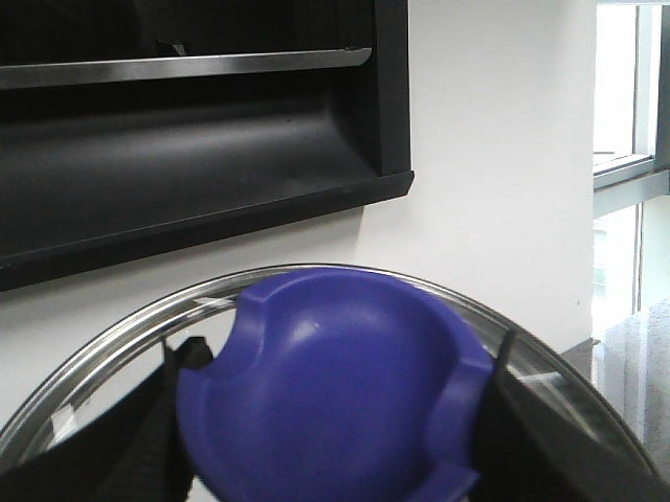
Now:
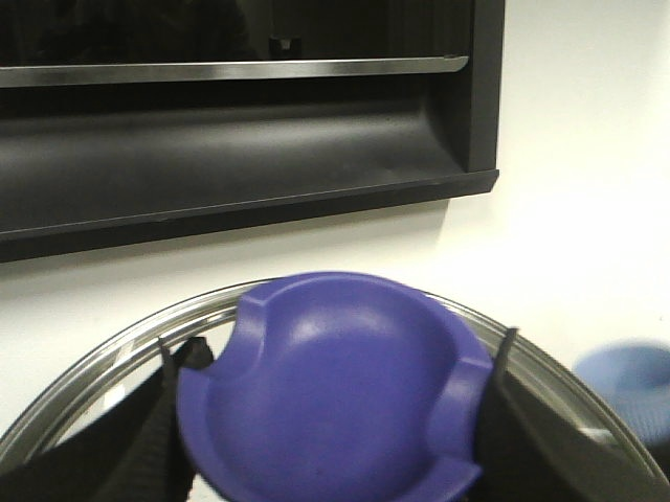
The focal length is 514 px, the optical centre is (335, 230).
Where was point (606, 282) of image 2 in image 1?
[525, 275]
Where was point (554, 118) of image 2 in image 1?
[464, 112]
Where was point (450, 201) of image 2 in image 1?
[365, 208]
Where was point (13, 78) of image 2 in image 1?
out of view
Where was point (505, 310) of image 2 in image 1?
hidden
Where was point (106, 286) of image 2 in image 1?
out of view
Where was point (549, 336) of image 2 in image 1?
hidden
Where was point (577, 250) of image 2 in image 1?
[495, 246]
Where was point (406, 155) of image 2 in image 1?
[313, 161]
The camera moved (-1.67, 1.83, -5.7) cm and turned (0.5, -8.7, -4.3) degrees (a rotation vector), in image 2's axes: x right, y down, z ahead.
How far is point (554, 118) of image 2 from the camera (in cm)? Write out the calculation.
Match in image 1: (464, 112)
Lens distortion: small
Without the rotation = (464, 112) rotated by (-0.5, 8.7, 4.3) degrees = (560, 124)
Disparity in x = 560 - 554 = 6 px, too small to triangulate
Depth by eye: about 60.9 cm
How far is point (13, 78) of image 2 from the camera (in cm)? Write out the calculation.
Match in image 1: out of view, so can't triangulate
Depth by eye: about 35.9 cm
